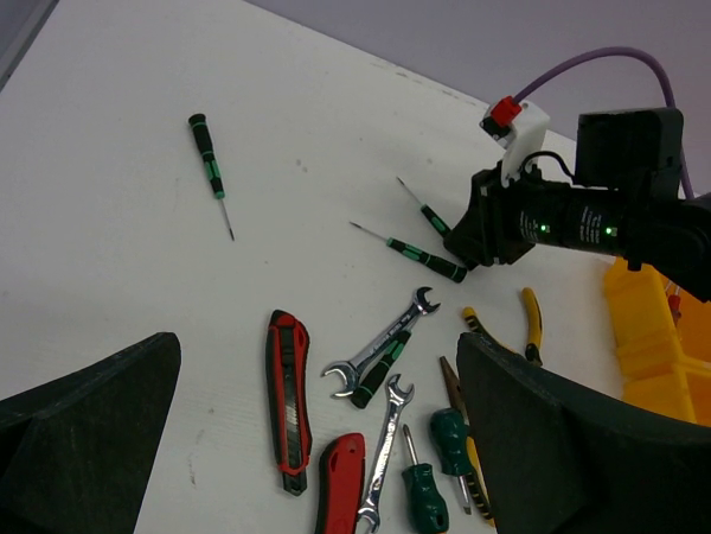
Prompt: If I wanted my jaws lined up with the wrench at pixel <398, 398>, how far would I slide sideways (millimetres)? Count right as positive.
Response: 68

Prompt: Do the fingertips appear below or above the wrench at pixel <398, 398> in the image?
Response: above

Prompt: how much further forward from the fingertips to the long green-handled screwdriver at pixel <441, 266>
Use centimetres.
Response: 27.3

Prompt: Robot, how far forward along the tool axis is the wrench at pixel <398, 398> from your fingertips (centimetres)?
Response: 12.4

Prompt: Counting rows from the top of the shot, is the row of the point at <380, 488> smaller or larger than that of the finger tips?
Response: larger

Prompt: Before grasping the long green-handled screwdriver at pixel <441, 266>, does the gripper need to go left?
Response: no

